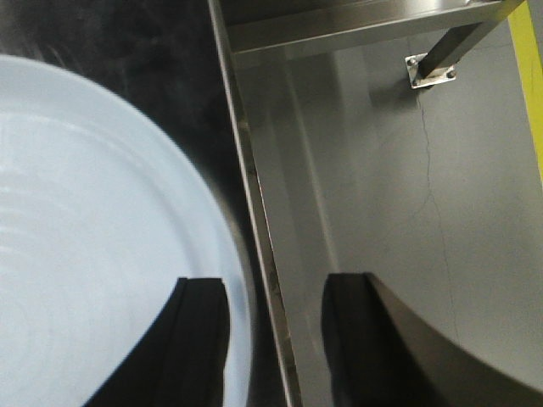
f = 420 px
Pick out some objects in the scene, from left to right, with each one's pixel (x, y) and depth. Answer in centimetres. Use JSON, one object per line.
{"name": "white round plate", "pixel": [102, 214], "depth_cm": 15.1}
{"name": "metal rail", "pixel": [241, 130], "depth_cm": 16.3}

